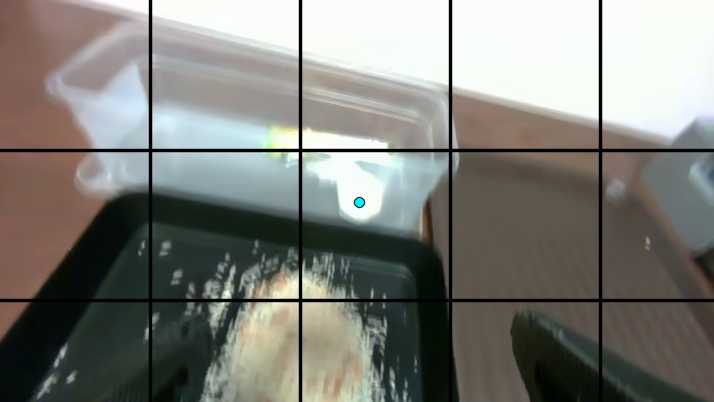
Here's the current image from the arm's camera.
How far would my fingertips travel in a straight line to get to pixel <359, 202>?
23.0 cm

